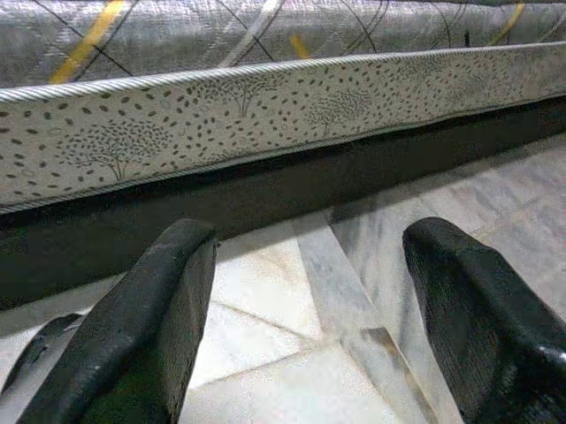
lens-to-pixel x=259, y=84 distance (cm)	39.0
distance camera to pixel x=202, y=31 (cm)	33.3
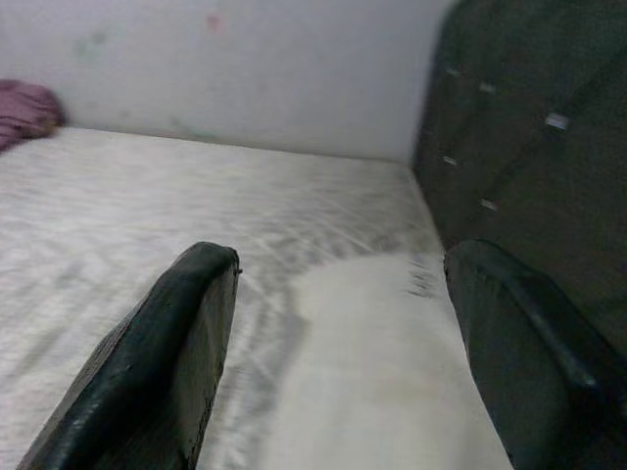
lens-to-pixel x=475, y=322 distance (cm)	8.9
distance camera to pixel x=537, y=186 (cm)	53.3
